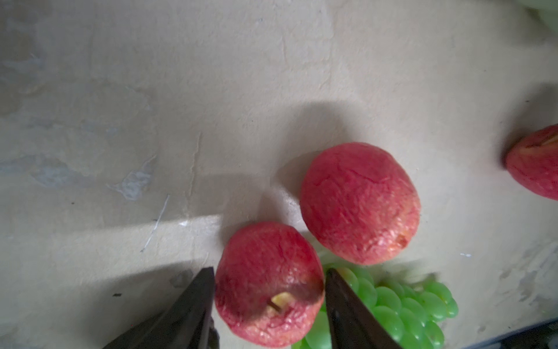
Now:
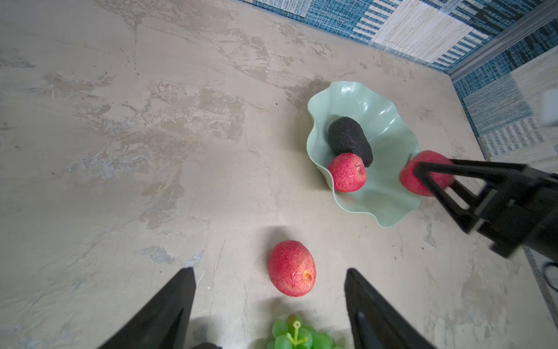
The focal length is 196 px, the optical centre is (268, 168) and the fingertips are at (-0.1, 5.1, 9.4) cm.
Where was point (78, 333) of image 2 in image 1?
out of view
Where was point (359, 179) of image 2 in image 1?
out of view
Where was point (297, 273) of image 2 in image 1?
[380, 247]
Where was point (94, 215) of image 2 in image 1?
out of view
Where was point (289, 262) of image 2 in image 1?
[360, 216]
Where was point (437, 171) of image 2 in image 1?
out of view
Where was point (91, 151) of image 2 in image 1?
out of view
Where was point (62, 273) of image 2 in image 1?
out of view
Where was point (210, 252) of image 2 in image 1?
[173, 164]
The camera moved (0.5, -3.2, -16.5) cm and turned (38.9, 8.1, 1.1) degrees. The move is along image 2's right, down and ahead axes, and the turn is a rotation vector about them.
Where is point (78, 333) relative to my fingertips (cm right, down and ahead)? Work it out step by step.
Same point in image 1: out of view, so can't triangulate
Depth by eye: about 18.4 cm
Right of the camera: about -17.8 cm
Down from the camera: about 14.6 cm
Offset = (right, down, depth) - fingertips = (-17.8, 14.6, 18.4) - (-0.1, 5.1, 9.4) = (-17.7, 9.5, 9.0) cm
Between the fingers? no
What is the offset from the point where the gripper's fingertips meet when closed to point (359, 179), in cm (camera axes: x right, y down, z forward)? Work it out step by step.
Same point in image 1: out of view, so can't triangulate
Depth by eye: about 28.8 cm
Right of the camera = (x - centre x) * depth / focal length = (359 - 268) * 28.8 / 196 = 13.4 cm
Down from the camera = (y - centre y) * depth / focal length = (179 - 168) * 28.8 / 196 = 1.6 cm
Offset = (right, down, depth) - fingertips = (13.4, 1.6, 28.8) - (-0.1, 5.1, 9.4) = (13.5, -3.5, 19.4) cm
Between the fingers? no
